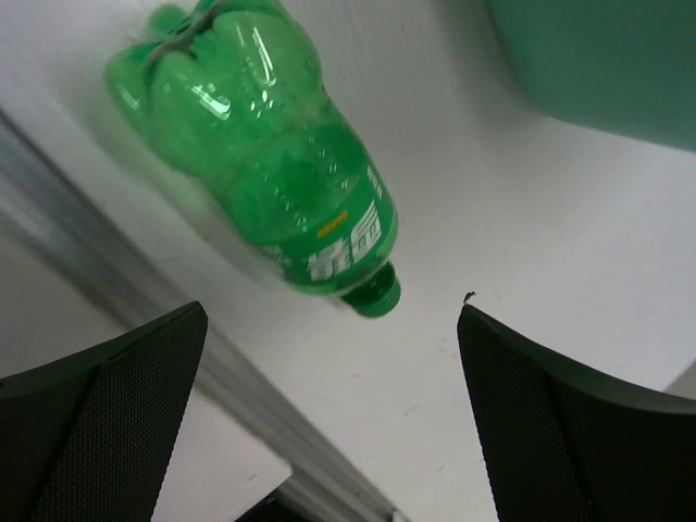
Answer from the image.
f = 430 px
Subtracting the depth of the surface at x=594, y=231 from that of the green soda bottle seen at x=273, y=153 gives -18 cm.
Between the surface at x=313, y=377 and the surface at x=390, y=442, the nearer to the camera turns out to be the surface at x=313, y=377.
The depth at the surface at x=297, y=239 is 15 cm.
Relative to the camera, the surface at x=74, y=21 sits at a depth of 14 cm.
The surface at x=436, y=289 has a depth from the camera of 27 cm.
